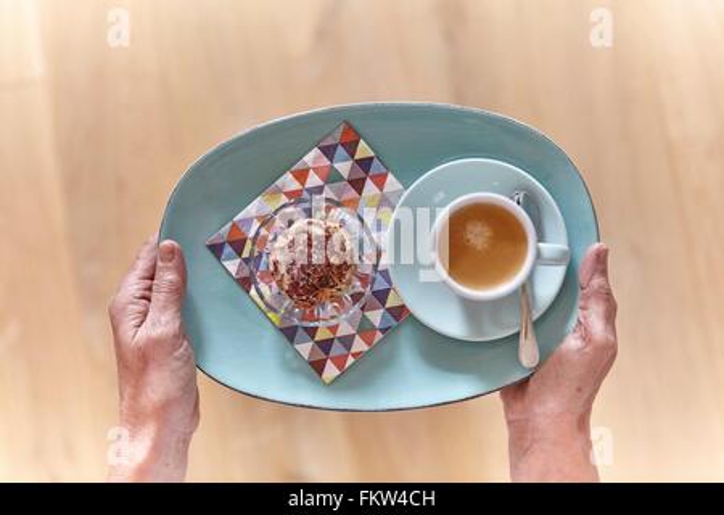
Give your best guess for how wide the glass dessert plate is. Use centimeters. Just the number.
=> 10.6
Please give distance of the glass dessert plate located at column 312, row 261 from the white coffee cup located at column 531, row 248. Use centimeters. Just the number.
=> 17.4
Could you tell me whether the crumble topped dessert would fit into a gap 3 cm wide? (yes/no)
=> no
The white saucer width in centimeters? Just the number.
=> 14.3
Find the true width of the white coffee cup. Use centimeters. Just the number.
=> 8.0
